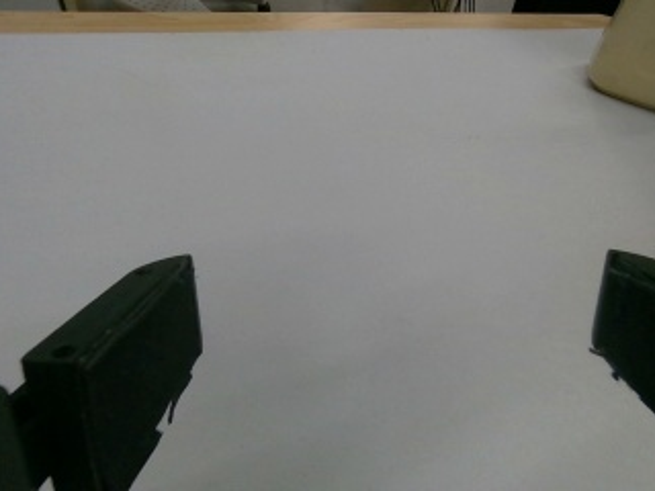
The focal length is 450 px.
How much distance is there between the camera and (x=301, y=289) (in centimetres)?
19.5

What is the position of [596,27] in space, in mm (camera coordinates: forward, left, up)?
(510, -321, 260)

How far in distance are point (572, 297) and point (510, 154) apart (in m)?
0.117

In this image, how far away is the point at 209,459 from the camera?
145 millimetres

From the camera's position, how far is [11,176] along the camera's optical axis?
22.3 centimetres

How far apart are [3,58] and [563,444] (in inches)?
14.90

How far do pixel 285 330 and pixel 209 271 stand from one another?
45 mm

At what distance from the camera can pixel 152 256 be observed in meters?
0.199

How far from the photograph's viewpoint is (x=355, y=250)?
214 millimetres

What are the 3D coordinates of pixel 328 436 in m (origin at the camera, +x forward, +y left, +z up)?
(0.153, 0.000, -0.066)

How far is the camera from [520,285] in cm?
20.9

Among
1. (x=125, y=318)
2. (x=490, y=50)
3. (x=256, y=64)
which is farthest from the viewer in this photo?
(x=490, y=50)

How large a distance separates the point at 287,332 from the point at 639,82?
0.357 metres

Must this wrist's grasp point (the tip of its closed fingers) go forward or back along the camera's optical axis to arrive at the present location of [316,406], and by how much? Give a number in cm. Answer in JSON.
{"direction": "forward", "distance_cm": 4.7}

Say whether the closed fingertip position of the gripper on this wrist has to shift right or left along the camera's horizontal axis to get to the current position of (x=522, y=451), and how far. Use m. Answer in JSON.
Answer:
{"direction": "right", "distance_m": 0.055}

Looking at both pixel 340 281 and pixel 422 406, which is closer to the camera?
pixel 422 406

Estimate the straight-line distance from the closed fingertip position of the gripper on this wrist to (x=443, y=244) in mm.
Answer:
118

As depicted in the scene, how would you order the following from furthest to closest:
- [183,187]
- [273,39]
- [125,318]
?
[273,39] → [183,187] → [125,318]

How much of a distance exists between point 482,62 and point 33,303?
1.222ft

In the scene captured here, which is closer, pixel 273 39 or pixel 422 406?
pixel 422 406

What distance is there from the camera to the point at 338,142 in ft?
0.899

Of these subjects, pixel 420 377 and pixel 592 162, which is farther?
pixel 592 162

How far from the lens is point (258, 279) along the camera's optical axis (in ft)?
0.644

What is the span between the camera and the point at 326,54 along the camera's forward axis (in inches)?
14.02

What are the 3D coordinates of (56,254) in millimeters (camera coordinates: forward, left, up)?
(194, 115, -4)

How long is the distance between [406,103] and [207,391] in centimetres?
24.1

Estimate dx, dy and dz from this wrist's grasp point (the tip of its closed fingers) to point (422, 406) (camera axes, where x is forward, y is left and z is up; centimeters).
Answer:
(5.0, -2.0, -5.2)
